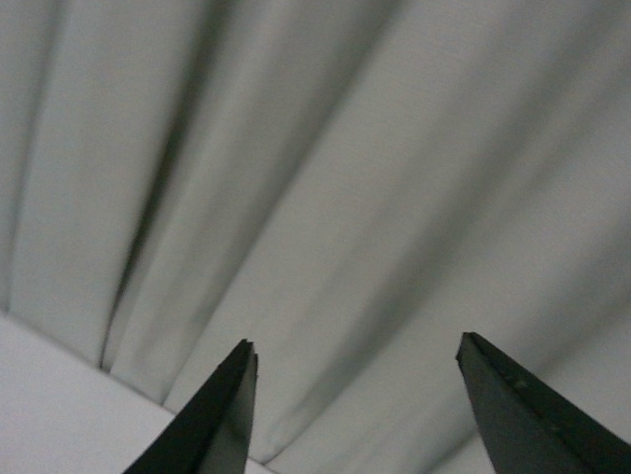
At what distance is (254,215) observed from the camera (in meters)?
0.347

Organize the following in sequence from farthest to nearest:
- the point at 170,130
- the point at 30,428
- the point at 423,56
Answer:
the point at 30,428, the point at 170,130, the point at 423,56

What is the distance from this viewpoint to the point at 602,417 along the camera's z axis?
35.3 centimetres

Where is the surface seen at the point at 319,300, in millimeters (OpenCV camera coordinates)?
(3, 54, 369)

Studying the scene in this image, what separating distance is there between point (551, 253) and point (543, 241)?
0.038ft

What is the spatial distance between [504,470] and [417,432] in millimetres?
376

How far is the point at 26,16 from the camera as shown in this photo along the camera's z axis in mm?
312

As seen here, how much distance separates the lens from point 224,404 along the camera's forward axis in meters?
0.075

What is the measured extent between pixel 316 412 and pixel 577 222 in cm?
29.4

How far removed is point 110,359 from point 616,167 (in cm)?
50.2

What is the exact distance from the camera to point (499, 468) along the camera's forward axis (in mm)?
84

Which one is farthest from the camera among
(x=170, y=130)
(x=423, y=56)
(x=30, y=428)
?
(x=30, y=428)

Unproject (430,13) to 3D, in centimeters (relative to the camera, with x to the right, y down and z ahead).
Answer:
(6.6, -12.8, 25.0)

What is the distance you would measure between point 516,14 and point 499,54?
22 mm

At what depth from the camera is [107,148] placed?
0.341 meters

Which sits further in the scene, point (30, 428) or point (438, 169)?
point (30, 428)

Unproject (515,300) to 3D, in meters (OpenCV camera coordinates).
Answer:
(0.152, 0.048, 0.329)

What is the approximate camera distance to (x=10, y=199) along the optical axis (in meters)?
0.390

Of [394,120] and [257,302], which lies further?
[257,302]

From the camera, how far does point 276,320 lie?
384 mm

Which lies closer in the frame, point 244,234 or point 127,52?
point 127,52

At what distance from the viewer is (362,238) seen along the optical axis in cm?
33.5

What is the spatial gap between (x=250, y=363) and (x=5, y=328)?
533mm
